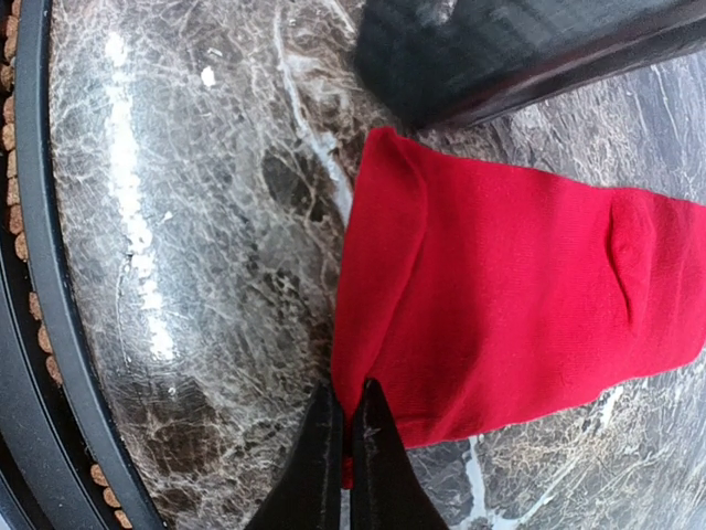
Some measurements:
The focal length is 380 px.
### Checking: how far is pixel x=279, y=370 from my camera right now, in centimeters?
8.8

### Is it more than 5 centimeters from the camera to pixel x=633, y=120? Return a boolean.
true

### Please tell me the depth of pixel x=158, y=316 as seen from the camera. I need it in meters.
0.080

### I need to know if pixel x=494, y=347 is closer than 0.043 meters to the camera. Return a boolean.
false

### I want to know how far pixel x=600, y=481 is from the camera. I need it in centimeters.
13.2

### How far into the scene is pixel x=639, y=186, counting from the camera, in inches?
4.6

